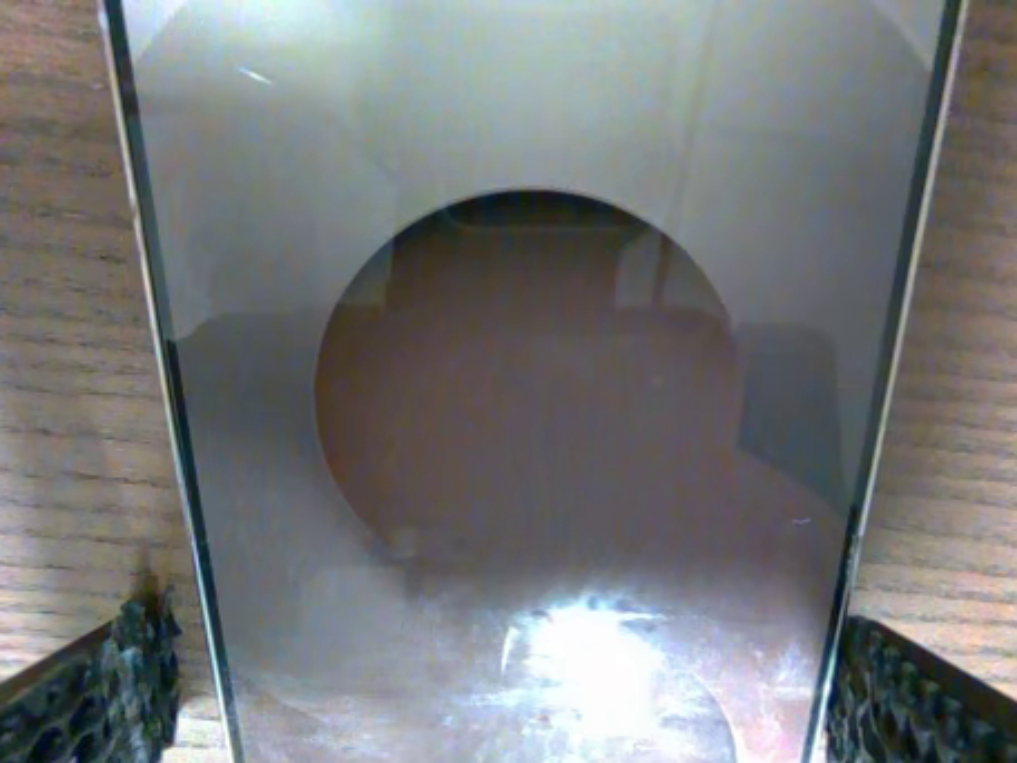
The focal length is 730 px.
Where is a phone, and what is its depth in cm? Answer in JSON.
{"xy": [531, 221], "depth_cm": 7.9}
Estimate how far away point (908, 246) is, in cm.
8.3
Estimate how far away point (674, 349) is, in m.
0.084
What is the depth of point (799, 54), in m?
0.074
